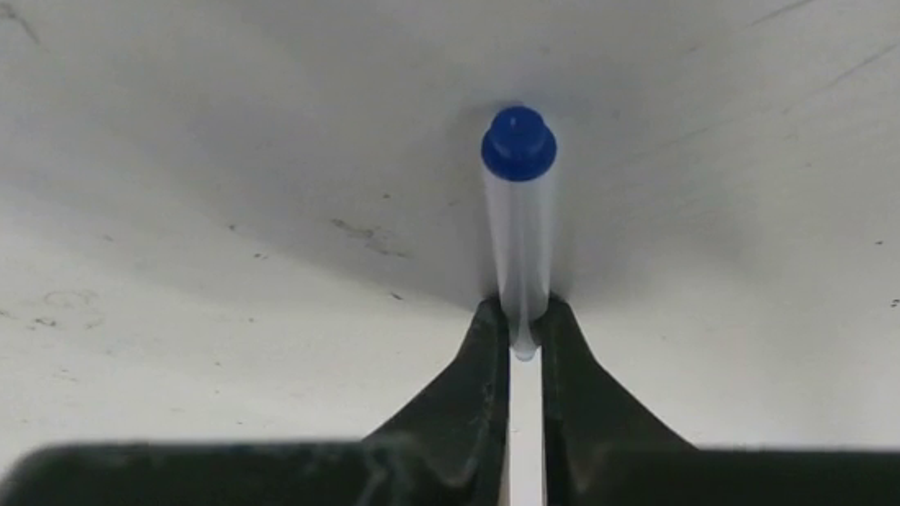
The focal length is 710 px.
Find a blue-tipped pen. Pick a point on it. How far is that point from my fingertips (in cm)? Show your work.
Where the fingertips would meet: pixel (531, 310), depth ≈ 14.9 cm
Blue-tipped pen: pixel (517, 221), depth ≈ 11.1 cm
Forward = object depth − fingertip depth = 11.1 − 14.9 = -3.8 cm
Right of the fingertips ≈ -0.2 cm
Down from the fingertips ≈ -1.8 cm
Straight-line distance = √(forward² + right² + down²) = √((-3.8)² + (-0.2)² + (-1.8)²) = 4.2 cm
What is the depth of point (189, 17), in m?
0.078
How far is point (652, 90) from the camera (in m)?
0.089
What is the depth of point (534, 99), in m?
0.090
